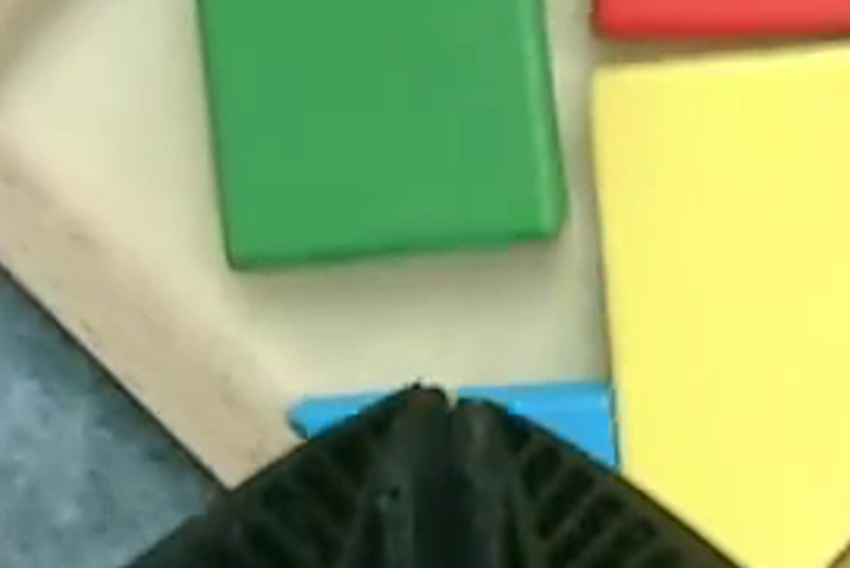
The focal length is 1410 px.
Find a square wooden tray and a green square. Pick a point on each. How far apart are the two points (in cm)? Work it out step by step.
Square wooden tray: at (29, 83), depth: about 15.3 cm
Green square: at (371, 29), depth: about 14.0 cm
Difference in the image plane: about 3.9 cm
Depth difference = 15.3 - 14.0 = 1.3 cm
Total distance = sqrt(difference in the image plane^2 + depth difference^2) = sqrt(3.9^2 + 1.3^2) = 4.1 cm
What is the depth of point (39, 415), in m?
0.158
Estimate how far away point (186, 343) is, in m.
0.146
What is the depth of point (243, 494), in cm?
10.4
